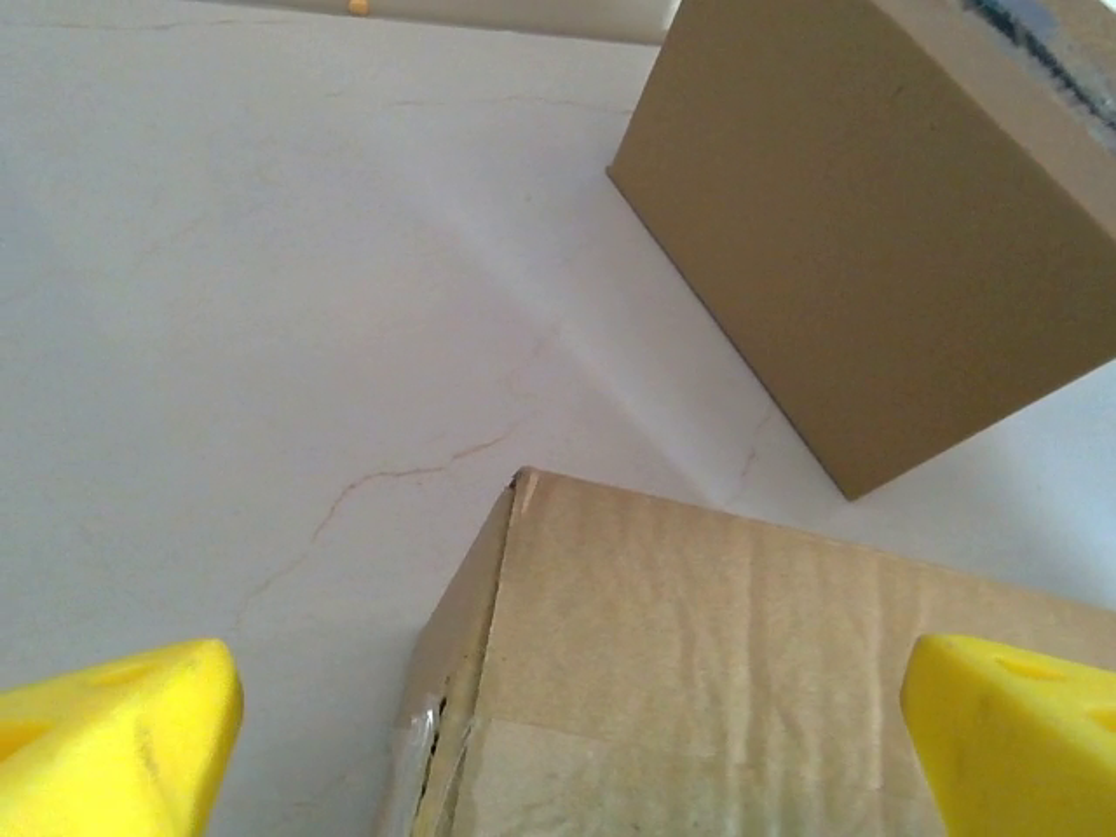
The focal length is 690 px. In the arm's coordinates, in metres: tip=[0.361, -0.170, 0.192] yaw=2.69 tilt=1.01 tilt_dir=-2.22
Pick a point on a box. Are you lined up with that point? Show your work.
Box: pixel (874, 178)
Going straight down, the gripper lands at: (424, 758)
Error right in the picture ≈ 0.139 m
Error up in the picture ≈ 0.196 m
Picture right, in the arm's axes = (cos(yaw), sin(yaw)) = (cos(2.69), sin(2.69)) = (-0.900, 0.436)
Picture up, in the arm's axes = (-sin(yaw), cos(yaw)) = (-0.436, -0.900)
Move = error right × picture right + error up × picture up = 0.139 × (-0.900, 0.436) + 0.196 × (-0.436, -0.900) = (-0.211, -0.116) m
Goal = tip + move = (0.361, -0.170) + (-0.211, -0.116) = (0.150, -0.286) m
Distance to move = √((-0.211)² + (-0.116)²) = 0.241 m
Lined up (within 0.02 m)? 0.241 ≥ 0.02, so no
